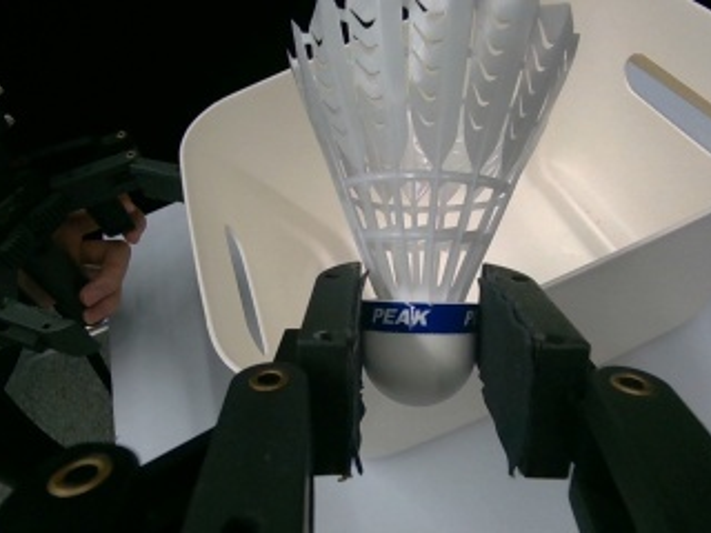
Operator: Tell me the distance from the viewpoint to the spot at (514, 374).
Robot: 74 mm
Operator: How far is the spot at (452, 200) from me, looking through this camera?
Robot: 77 mm
Operator: Estimate the camera's range to the spot at (36, 407).
Robot: 1208 mm
